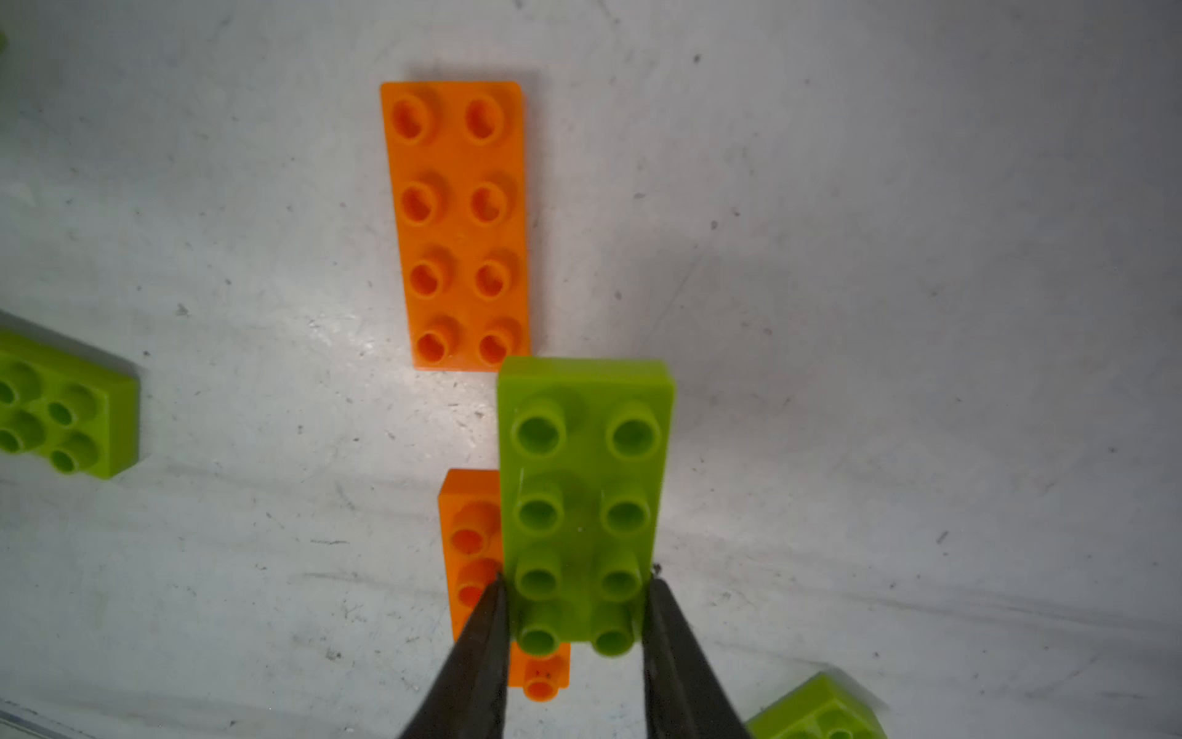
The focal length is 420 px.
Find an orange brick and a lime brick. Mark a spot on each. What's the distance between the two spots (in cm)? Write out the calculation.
Orange brick: pixel (453, 124), depth ≈ 9.4 cm
Lime brick: pixel (819, 712), depth ≈ 15.2 cm
Difference across the image ≈ 20.6 cm
Depth difference = 15.2 - 9.4 = 5.8 cm
Straight-line distance = √(difference across the image² + depth difference²) = √(20.6² + 5.8²) = 21.4 cm
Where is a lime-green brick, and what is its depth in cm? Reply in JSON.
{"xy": [92, 417], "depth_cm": 12.1}
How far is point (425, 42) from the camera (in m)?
0.098
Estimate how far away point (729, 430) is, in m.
0.127
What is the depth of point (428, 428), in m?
0.129
